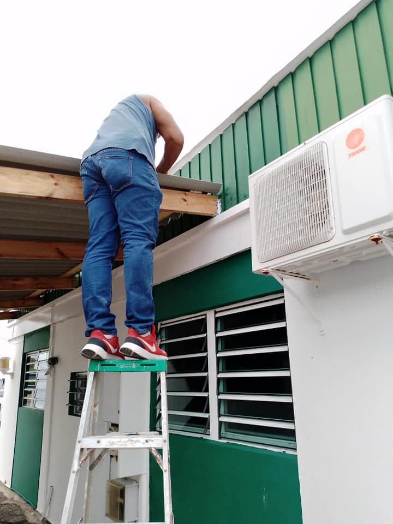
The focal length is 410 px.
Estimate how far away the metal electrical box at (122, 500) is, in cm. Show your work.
Edges: (121, 477), (121, 522)
Real span ≈ 35.9 cm
Apparent span = 522 - 477 = 45 px
Distance = focal length * real span / apparent span = 410 * 35.9 / 45 = 327.1 cm
